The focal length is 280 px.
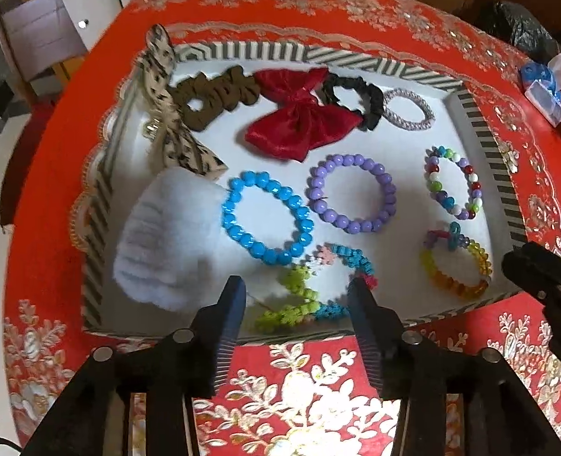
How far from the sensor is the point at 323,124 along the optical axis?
19.5cm

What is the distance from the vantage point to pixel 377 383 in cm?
7.1

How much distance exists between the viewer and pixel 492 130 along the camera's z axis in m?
0.263

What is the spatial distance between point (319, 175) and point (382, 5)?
15.15 inches

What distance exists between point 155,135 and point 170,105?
0.026m

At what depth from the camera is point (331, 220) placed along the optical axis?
0.188 meters

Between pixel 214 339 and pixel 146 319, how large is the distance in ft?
0.336

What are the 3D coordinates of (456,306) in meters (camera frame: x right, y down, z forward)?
(0.138, 0.063, 0.181)

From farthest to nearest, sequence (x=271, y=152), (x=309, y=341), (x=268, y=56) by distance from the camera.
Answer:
(x=268, y=56), (x=271, y=152), (x=309, y=341)

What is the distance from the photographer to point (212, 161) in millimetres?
171

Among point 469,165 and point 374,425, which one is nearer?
point 374,425

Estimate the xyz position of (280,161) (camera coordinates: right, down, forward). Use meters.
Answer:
(0.000, -0.049, 0.202)

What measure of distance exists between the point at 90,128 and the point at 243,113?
143 millimetres

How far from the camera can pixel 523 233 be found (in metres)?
0.172

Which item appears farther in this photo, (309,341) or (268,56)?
(268,56)

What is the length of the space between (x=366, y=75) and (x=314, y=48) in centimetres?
6.0

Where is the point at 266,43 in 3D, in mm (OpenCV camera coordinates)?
(-14, -156, 198)

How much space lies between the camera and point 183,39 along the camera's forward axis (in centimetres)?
24.4

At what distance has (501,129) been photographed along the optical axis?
268 mm

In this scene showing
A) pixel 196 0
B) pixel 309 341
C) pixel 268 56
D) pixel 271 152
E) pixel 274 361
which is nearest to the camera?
pixel 309 341

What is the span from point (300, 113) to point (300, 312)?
0.465 ft

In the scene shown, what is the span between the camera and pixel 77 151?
0.622 ft

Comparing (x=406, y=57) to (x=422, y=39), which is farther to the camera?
(x=422, y=39)
